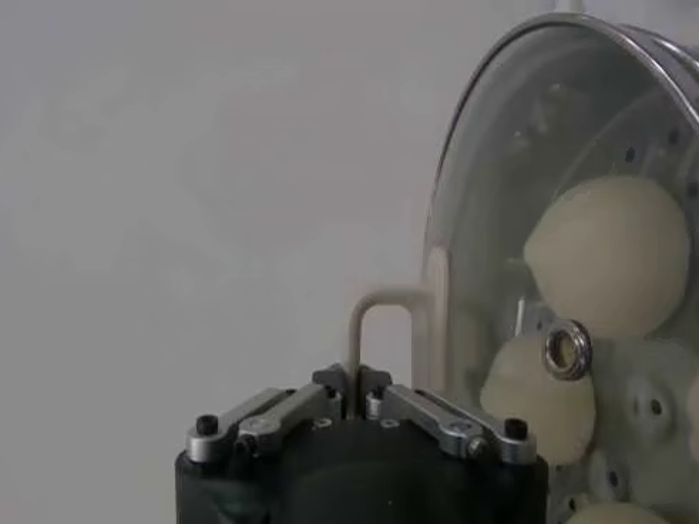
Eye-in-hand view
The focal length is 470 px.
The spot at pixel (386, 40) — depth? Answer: Roughly 21.1 inches
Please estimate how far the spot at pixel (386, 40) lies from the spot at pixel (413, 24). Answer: Roughly 1.6 inches
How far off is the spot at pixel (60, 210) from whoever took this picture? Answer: Roughly 18.1 inches
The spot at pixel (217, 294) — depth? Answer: Roughly 18.3 inches
